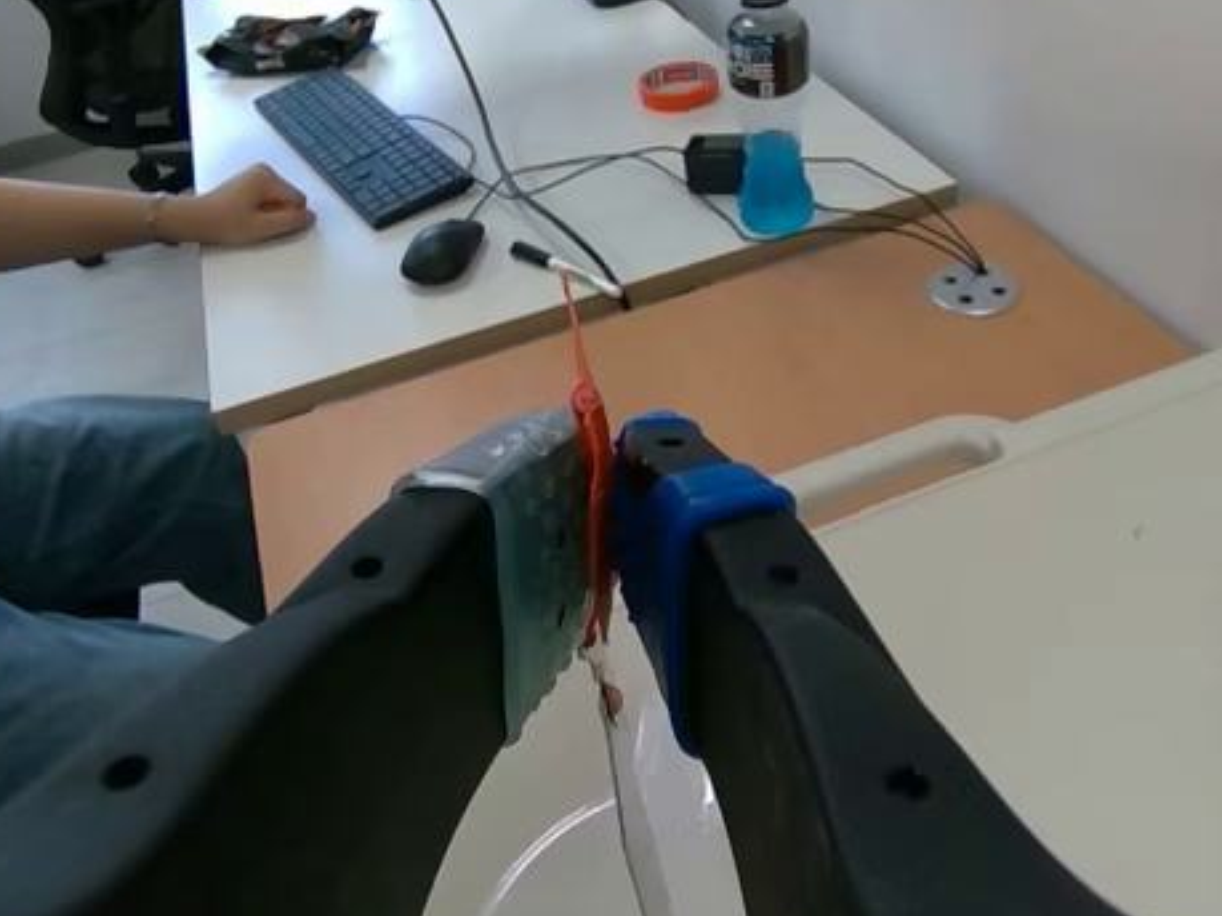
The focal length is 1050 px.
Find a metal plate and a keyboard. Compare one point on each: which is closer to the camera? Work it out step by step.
Metal plate: pixel (970, 294), depth ≈ 86.5 cm
Keyboard: pixel (360, 147), depth ≈ 112.2 cm
Depths: 86.5 < 112.2
Answer: metal plate
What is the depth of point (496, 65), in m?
1.289
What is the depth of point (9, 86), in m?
2.636
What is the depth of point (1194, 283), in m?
0.777
